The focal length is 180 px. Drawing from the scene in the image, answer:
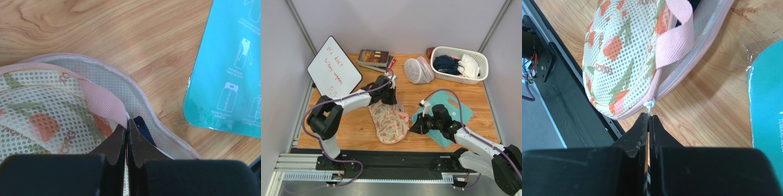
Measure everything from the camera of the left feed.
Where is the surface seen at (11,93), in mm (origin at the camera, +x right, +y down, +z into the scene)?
(-100, -4, 144)

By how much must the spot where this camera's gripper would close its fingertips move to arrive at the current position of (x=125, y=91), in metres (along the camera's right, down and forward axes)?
(-0.003, -0.028, 0.053)

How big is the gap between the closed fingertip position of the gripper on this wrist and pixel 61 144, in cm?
6.3

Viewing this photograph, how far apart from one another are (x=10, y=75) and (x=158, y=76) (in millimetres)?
156

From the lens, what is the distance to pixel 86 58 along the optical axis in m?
0.178

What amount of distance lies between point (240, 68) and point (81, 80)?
0.830ft

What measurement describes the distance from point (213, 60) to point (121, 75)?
0.470ft

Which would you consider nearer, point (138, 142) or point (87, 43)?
point (138, 142)

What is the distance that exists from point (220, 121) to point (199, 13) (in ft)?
0.542

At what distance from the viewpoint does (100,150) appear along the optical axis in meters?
0.082

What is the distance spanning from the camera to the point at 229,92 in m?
0.279

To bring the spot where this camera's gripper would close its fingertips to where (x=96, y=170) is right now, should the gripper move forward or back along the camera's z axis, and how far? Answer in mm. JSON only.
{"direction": "back", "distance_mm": 117}

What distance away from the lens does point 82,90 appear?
15.6 cm

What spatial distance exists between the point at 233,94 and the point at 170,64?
0.132m

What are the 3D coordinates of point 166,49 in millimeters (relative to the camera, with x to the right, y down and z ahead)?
(45, -60, 221)

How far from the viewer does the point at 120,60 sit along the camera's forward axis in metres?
0.199

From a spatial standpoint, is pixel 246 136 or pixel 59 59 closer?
pixel 59 59

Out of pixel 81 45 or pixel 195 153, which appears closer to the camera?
pixel 81 45

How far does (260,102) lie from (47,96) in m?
0.348

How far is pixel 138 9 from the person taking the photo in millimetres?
197

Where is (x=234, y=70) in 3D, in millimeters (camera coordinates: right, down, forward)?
(161, -43, 274)

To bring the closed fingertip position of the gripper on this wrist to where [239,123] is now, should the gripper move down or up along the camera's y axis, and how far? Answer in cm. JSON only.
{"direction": "down", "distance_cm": 2.4}

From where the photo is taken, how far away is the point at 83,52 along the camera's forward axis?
0.596 feet

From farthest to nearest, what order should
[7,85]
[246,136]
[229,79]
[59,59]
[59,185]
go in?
[246,136] → [229,79] → [59,59] → [7,85] → [59,185]

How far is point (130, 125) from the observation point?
0.402ft

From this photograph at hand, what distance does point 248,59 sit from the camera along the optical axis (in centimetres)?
28.2

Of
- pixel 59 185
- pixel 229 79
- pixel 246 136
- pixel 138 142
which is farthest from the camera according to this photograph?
pixel 246 136
